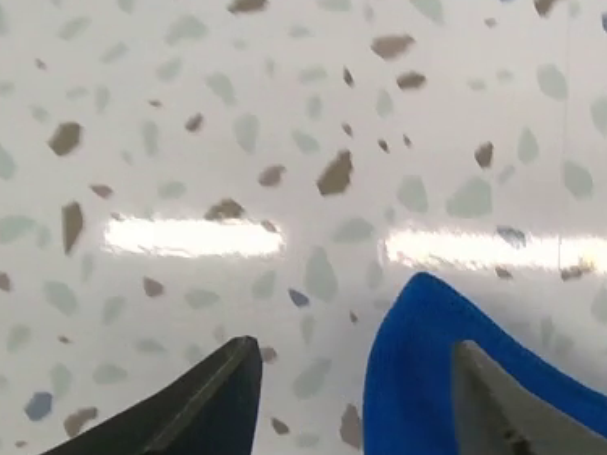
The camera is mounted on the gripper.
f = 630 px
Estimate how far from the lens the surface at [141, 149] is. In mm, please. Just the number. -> 334
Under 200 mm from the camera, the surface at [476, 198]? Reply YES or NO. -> NO
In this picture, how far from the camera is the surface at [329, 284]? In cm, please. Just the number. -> 31.0
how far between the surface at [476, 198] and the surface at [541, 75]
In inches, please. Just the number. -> 2.7
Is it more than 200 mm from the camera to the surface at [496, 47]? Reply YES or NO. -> YES
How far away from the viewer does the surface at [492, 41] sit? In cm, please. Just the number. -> 30.8
